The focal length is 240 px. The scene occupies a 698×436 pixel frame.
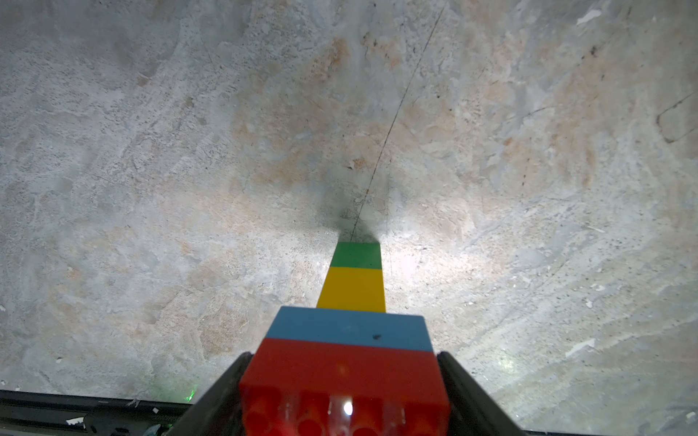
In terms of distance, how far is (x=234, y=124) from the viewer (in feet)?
0.546

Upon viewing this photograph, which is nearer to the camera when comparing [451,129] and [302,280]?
[451,129]

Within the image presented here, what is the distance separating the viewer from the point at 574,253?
6.54 inches

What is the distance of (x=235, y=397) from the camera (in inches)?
2.97

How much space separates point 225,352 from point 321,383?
0.193m

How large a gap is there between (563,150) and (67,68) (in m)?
0.330

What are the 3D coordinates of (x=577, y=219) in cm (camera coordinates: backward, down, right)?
(-16.0, -0.2, 15.2)

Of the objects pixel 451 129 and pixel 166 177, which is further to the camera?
pixel 166 177

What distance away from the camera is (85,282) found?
0.715 feet

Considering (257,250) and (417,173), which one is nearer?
(417,173)

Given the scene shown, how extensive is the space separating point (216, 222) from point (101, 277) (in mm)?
127

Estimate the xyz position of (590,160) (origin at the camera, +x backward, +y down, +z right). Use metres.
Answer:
(-0.150, -0.036, 0.150)

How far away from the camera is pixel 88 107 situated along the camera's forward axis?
0.174 metres

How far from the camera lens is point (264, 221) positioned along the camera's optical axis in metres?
0.184

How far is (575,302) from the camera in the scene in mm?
176

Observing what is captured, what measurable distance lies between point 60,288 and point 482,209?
0.363 meters

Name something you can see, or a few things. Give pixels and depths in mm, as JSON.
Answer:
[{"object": "red brick", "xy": [342, 373], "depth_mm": 76}]

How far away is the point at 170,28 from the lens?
0.506ft
